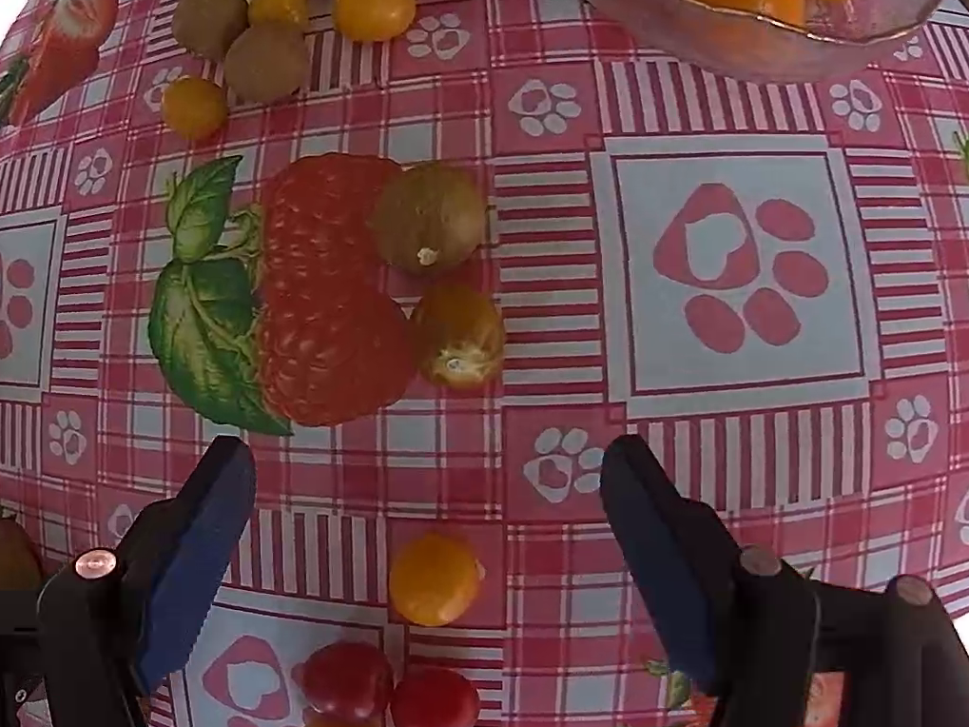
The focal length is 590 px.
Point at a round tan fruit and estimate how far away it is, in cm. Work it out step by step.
Location: (427, 223)
Endpoints: (375, 245), (480, 193)
Apparent size = sqrt((480 - 375)^2 + (245 - 193)^2) = 117 px
Actual size: about 2.7 cm
Distance = focal length * actual size / apparent size = 590 * 2.7 / 117 = 13.6 cm
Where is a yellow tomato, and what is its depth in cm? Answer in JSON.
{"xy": [374, 3], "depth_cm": 15.2}
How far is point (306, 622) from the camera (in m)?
0.138
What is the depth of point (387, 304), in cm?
15.1
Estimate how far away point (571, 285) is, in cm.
14.2
